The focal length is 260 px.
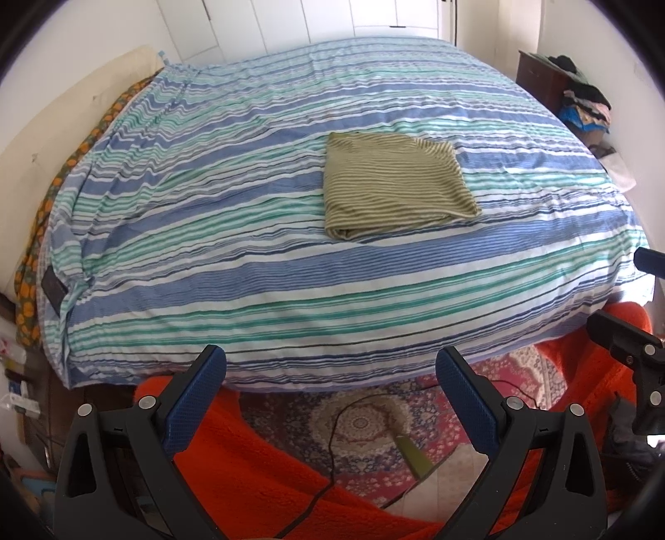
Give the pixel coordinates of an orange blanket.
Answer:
[258, 478]

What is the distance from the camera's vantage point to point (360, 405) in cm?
67.1

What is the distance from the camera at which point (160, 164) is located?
1.962 feet

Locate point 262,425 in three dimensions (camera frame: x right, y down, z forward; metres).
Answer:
(-0.207, 0.466, 0.673)

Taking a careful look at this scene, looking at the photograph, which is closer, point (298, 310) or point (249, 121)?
point (298, 310)

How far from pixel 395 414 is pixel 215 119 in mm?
1086

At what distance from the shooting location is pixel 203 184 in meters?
0.51

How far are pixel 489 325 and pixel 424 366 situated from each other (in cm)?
9.9

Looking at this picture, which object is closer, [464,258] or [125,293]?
[464,258]

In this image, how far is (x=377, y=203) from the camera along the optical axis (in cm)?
37.2

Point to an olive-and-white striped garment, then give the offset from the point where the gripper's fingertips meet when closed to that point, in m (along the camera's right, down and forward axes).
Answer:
(395,185), offset (0.108, -0.179, 0.261)

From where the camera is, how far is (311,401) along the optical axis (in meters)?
0.69

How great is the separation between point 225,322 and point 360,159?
0.36 metres

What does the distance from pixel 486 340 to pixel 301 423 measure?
600 mm

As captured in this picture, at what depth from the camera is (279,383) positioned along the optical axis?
0.32 m

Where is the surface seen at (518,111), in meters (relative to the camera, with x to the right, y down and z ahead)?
(0.586, -0.505, 0.509)

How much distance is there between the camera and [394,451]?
0.59 metres

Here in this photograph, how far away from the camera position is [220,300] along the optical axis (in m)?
0.35

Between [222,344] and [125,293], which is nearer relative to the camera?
[222,344]
